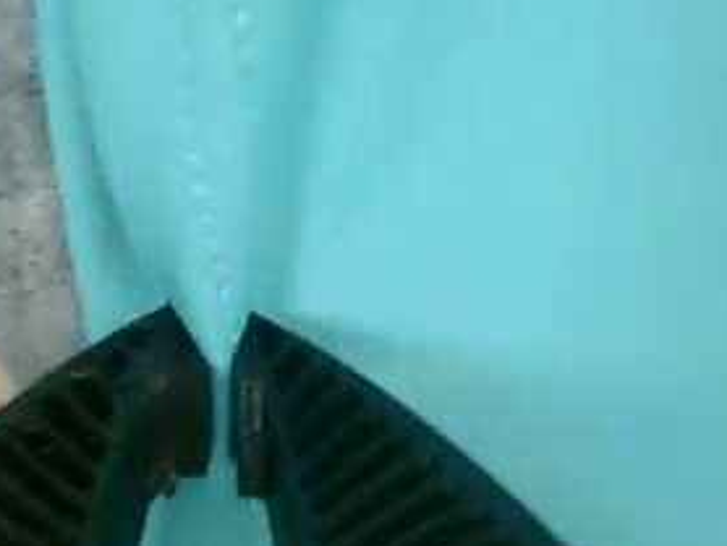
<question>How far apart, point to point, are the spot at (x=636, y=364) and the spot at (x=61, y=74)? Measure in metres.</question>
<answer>0.072 m</answer>
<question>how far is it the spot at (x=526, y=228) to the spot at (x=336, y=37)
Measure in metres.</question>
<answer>0.031 m</answer>
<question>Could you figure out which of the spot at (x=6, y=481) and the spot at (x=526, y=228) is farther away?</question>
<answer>The spot at (x=526, y=228)</answer>
